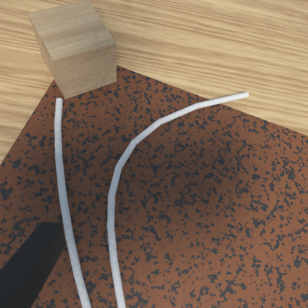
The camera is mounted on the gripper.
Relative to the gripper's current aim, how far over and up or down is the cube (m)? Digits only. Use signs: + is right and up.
-0.086, 0.042

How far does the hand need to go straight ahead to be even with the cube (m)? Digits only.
0.130

